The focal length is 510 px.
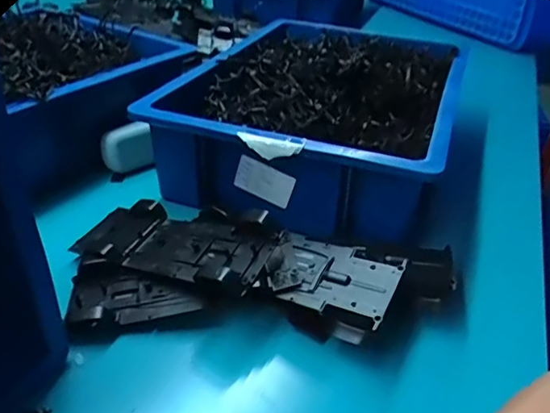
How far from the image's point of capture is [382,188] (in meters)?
0.472

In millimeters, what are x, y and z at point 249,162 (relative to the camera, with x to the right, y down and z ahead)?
(-25, -44, 513)

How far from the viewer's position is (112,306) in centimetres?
43.3

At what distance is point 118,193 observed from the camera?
625 mm

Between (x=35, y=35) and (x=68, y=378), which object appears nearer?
(x=68, y=378)

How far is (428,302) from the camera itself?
429 mm

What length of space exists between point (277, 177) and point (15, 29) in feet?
1.311

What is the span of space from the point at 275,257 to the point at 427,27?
121.0 cm

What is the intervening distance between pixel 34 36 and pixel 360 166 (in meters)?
0.456

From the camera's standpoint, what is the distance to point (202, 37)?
94.9 centimetres

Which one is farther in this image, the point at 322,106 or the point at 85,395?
the point at 322,106

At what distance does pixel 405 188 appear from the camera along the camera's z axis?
463mm

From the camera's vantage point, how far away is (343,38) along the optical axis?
0.774 m

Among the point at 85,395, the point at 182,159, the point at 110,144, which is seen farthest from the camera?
the point at 110,144

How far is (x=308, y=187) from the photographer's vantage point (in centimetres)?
49.5

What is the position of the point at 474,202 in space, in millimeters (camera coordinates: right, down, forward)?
(232, -4, 596)

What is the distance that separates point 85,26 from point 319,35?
0.321 metres

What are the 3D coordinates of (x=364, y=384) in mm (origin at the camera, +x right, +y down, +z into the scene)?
(72, 144, 417)

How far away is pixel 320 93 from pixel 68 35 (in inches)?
13.02

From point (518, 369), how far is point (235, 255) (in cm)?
34.0

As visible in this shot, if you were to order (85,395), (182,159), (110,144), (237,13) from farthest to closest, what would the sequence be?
(237,13), (110,144), (182,159), (85,395)

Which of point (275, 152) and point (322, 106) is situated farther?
point (322, 106)

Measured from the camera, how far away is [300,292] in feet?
1.345
